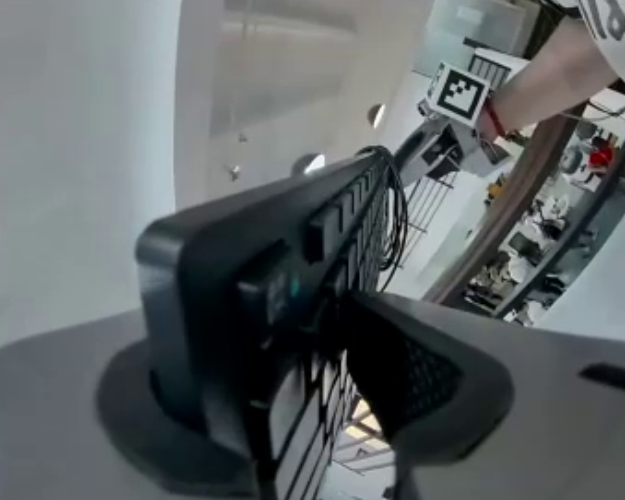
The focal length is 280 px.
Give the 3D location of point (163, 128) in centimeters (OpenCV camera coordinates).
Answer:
(-68.0, -51.3, 107.1)

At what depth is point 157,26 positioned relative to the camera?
0.771m

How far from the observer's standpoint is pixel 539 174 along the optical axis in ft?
1.890

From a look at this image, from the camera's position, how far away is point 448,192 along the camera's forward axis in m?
6.644

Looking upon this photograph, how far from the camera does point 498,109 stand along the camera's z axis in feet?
1.072

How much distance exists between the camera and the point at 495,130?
0.329 m

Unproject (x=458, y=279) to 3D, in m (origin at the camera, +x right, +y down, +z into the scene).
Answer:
(0.451, 0.110, 0.856)

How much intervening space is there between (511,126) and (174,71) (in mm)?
1099

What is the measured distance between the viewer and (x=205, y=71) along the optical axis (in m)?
0.976

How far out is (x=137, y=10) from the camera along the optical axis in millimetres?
746

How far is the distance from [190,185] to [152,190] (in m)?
0.291

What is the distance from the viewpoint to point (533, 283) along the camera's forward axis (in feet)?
2.472

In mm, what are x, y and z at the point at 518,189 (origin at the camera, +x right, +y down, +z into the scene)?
(531, -123, 623)

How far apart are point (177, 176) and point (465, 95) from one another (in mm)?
1271

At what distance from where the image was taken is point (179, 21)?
2.328 ft
